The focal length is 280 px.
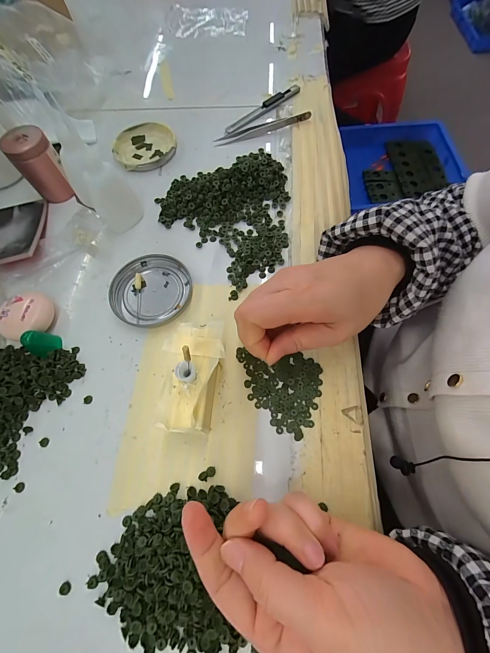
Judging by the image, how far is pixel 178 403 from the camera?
0.209 metres

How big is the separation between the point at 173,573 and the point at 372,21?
1277 mm

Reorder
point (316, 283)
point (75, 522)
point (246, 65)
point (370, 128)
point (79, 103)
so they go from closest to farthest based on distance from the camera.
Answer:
point (316, 283) < point (75, 522) < point (79, 103) < point (246, 65) < point (370, 128)

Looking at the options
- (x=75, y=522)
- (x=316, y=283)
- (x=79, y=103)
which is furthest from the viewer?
(x=79, y=103)

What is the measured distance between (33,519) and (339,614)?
22.2cm

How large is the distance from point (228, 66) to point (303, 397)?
0.616m

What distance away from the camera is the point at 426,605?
132mm

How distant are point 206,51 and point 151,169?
323 millimetres

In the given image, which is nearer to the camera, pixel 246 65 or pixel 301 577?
pixel 301 577

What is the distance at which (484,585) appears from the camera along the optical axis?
5.50 inches

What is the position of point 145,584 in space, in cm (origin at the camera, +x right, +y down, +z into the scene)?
(-6.6, 17.1, 18.7)

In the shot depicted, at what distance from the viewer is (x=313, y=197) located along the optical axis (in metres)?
0.313

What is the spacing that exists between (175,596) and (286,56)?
0.666m

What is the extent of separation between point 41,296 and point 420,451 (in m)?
0.390

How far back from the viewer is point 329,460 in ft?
0.716

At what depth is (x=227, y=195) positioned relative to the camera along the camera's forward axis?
1.035ft

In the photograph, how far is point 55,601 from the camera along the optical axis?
19.3 centimetres

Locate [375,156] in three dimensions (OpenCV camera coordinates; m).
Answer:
(0.457, -0.597, 0.991)

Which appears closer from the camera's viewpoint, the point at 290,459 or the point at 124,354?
the point at 290,459

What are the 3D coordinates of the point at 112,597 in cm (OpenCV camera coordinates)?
(-8.9, 18.1, 18.9)

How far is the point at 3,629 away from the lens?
188 mm

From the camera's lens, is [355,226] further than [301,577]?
Yes

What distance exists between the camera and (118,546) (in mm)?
201
